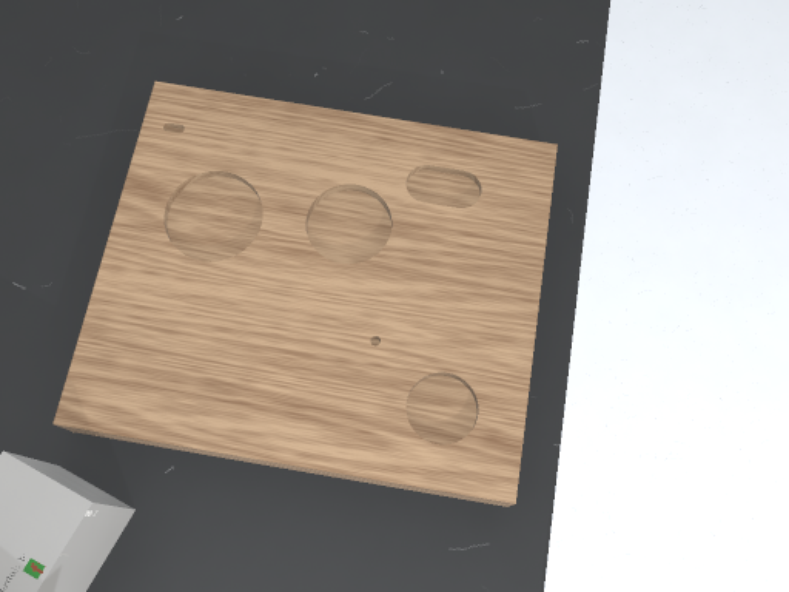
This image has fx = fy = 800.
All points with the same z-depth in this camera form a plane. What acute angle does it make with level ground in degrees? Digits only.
18
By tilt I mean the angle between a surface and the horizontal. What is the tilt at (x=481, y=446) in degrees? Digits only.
0
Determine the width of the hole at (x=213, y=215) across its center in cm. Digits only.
4.7
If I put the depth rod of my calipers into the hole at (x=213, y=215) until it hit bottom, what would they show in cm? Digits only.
0.6
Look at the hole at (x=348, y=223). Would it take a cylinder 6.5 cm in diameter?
no
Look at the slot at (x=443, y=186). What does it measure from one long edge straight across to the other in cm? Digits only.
2.0
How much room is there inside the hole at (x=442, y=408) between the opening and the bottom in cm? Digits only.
0.7
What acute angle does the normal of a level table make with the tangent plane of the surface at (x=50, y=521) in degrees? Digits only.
90
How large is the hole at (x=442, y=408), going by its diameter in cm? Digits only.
3.2
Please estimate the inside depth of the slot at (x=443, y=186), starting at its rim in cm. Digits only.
0.6
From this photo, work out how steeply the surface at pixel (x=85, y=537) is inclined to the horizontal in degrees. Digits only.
90
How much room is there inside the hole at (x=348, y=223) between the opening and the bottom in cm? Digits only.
0.7
